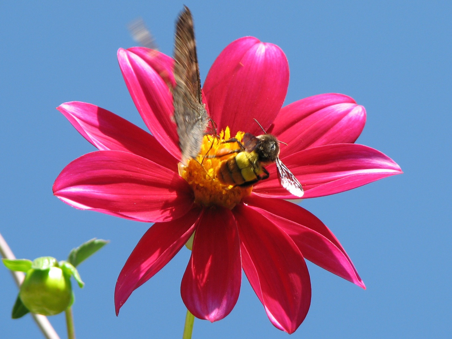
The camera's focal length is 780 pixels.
Q1. hey which is further back, the pink petal @ (330, 171) or the green flower bud @ (46, 291)
A1. pink petal

Q2. Planning a pinch grasp: is the pink dahlia flower @ (215, 221) narrower than the 68 mm finger gap? True or false?
A2. False.

Q3. I'd like to know the width of the green flower bud @ (46, 291). (Unit: mm) Leave out the unit.
A3. 12

Q4. From end to end, how long is the pink petal @ (330, 171), in mm? Leave out the unit.
A4. 38

Q5. wondering how long the bee @ (255, 163) is
(Unit: mm) Leave out the unit.
A5. 24

